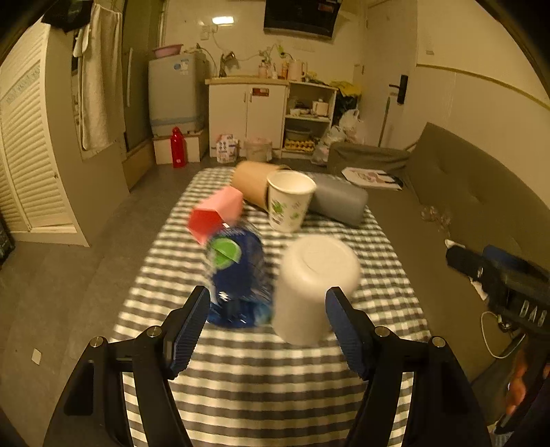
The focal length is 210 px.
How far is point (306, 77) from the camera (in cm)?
173.3
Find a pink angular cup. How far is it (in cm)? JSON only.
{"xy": [222, 207], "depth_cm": 28.6}
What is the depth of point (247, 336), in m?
0.207
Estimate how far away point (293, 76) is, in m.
1.640
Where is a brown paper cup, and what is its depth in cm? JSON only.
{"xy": [249, 179], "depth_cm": 35.7}
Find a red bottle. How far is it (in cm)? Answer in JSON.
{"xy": [178, 145], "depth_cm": 169.1}
